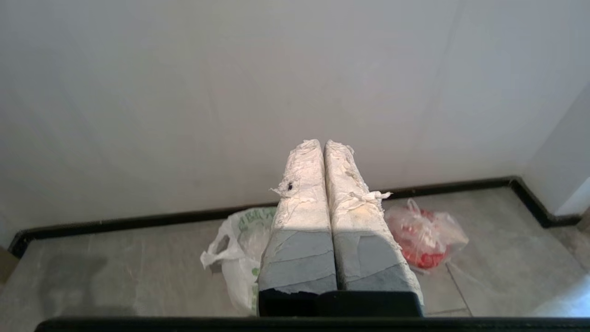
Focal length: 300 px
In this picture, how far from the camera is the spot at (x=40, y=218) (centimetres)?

86.2 centimetres

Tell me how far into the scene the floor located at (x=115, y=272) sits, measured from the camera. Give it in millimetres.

827 millimetres

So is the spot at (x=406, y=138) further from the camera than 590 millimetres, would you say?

yes

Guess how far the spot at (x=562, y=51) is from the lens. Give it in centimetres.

69.7 centimetres

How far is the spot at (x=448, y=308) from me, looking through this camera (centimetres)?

73.9 centimetres

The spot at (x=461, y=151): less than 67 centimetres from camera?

no

